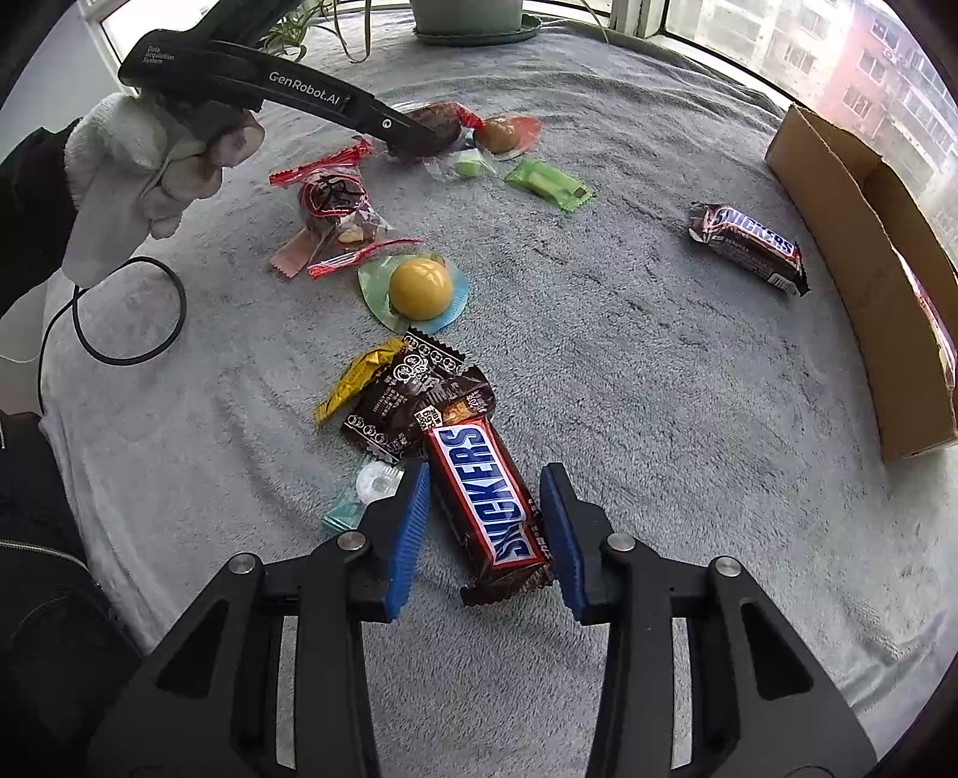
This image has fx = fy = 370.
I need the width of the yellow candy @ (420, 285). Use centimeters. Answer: 2.6 cm
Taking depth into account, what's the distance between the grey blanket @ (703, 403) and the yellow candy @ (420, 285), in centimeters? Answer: 12.7 cm
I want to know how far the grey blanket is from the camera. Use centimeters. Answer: 13.4 cm
